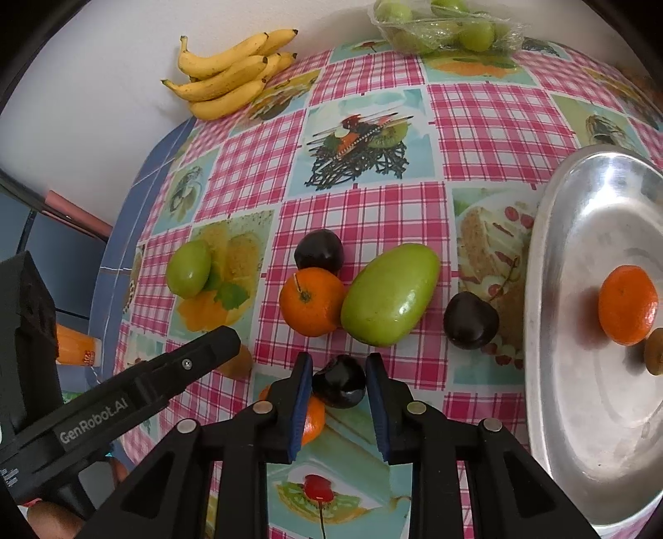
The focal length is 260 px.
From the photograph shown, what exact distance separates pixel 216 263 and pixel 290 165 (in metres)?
0.106

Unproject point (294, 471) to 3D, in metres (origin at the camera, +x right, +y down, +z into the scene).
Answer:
(-0.026, 0.111, 0.129)

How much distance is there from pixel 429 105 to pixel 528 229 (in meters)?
0.131

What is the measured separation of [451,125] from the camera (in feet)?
0.479

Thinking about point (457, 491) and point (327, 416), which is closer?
point (457, 491)

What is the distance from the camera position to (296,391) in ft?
0.288

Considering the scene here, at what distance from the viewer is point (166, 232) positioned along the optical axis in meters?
0.263

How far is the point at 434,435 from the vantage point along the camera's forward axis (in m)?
0.062

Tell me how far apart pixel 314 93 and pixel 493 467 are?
328 mm

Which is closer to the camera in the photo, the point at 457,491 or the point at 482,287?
the point at 457,491

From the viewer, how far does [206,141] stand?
0.982 feet

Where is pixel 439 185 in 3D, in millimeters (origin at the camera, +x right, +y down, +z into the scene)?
(64, -66, 140)

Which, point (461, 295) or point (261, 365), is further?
point (261, 365)

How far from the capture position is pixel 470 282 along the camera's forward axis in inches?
4.76

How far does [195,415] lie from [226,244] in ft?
0.489

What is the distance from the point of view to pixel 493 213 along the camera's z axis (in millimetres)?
123

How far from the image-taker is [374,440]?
118 millimetres
